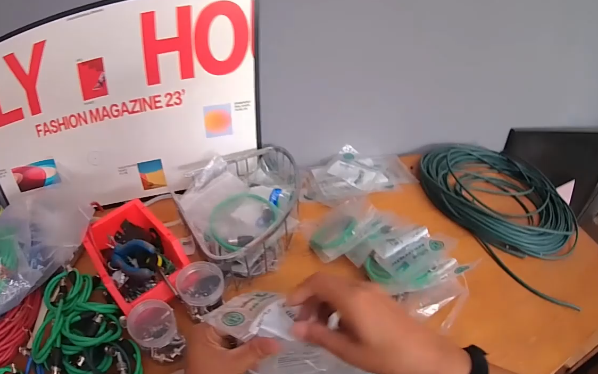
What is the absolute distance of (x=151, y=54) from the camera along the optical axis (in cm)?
47.7

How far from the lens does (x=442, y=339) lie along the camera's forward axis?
10.11 inches

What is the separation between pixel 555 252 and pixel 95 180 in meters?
0.94

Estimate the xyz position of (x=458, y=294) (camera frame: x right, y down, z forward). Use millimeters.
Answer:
(236, 160, 428)

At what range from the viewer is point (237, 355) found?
288 millimetres

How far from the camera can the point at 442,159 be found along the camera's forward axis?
739mm

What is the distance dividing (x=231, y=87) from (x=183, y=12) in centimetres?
16.2

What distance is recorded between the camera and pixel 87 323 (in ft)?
1.11

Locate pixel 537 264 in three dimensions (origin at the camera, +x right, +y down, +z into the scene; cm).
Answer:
(46.1, 14.9, 50.3)

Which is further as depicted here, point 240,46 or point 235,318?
point 240,46

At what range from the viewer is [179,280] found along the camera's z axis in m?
0.42

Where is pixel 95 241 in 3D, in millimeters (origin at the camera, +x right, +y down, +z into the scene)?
(-318, 81, 436)

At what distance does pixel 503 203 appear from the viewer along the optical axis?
0.65 m

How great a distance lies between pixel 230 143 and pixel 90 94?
284 millimetres

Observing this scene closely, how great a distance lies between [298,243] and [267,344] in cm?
25.7

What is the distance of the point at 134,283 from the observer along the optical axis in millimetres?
405

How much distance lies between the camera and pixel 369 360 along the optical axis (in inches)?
9.60

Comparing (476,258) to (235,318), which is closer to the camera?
(235,318)

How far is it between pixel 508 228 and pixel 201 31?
670 mm

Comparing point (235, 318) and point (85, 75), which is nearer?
point (235, 318)

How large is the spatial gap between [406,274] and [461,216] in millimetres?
247
